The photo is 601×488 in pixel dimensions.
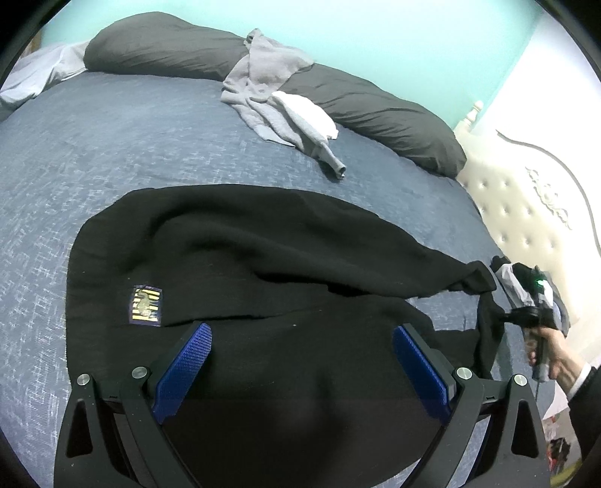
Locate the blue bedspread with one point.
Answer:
[113, 150]

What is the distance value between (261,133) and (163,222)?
1.196ft

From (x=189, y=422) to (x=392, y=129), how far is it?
102.4 centimetres

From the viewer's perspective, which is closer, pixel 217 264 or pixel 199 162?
pixel 217 264

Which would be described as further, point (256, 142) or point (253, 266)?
point (256, 142)

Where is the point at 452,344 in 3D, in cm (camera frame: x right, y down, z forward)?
(24.5, 14.5, 29.3)

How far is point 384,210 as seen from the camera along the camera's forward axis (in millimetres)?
480

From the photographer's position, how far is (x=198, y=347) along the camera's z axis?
3.82 inches

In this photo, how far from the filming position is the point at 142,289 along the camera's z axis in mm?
152

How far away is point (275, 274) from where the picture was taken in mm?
209

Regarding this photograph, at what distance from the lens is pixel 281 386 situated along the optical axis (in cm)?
14.5

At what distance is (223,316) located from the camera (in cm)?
16.8

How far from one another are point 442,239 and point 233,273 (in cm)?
56.8

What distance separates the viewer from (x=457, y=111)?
945 mm

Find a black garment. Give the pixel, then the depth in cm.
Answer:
(263, 263), 20.3 cm

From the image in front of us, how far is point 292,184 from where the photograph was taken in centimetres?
37.4

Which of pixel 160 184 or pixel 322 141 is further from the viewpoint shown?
pixel 322 141

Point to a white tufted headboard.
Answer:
(526, 210)

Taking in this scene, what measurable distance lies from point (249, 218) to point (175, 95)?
525 mm

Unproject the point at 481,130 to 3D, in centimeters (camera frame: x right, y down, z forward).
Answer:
(106.7, -73.8, 89.6)
